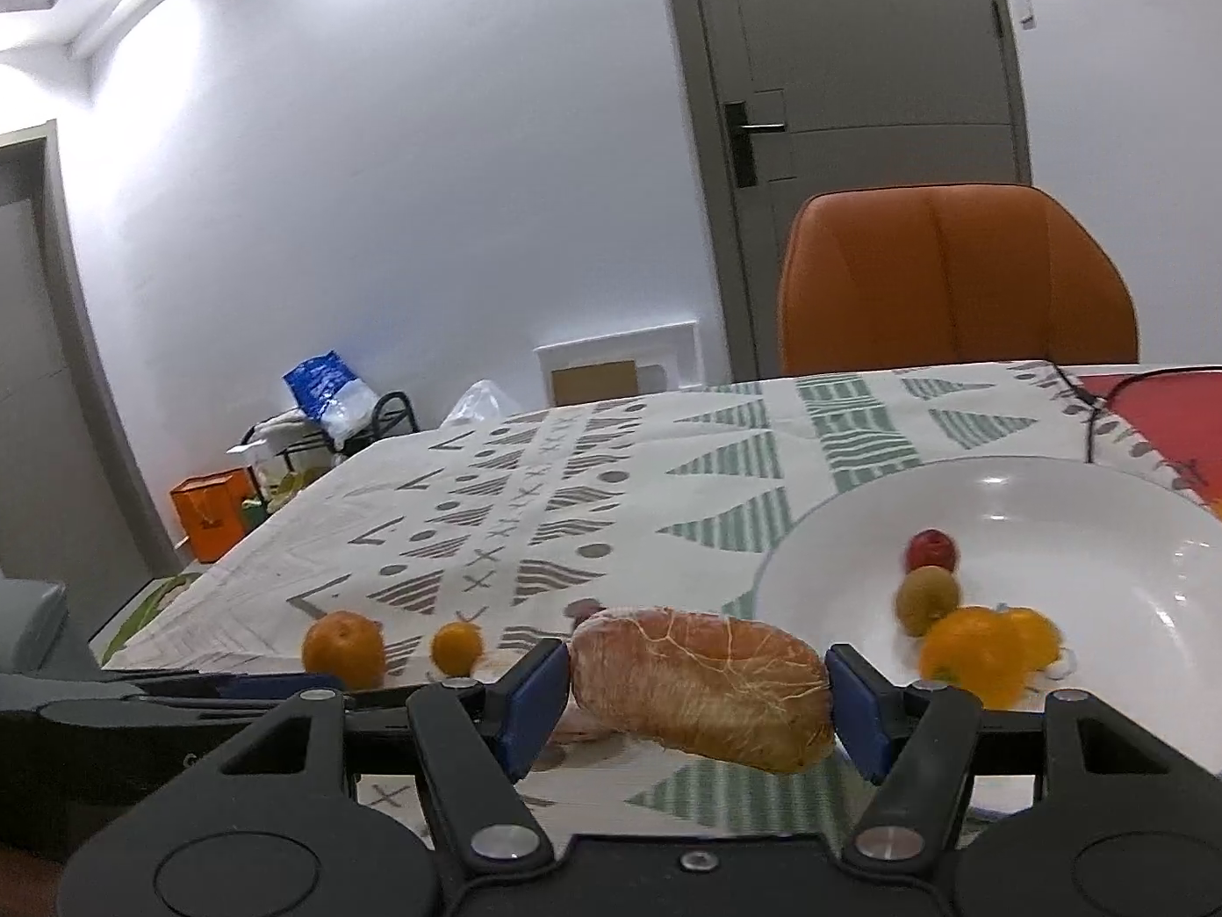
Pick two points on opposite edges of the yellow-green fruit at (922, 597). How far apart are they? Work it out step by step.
Actual size: about 2.7 cm
Edges: (898, 618), (952, 574)
Size in pixels = sqrt((952 - 898)^2 + (618 - 574)^2) = 70 px
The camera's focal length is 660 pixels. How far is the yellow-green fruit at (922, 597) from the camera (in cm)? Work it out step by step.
Depth = focal length * actual size / size in pixels = 660 * 2.7 / 70 = 25.5 cm
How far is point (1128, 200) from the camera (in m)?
1.00
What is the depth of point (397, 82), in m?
1.44
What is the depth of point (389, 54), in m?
1.40
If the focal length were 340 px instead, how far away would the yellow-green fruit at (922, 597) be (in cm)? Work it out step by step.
Depth = focal length * actual size / size in pixels = 340 * 2.7 / 70 = 13.1 cm
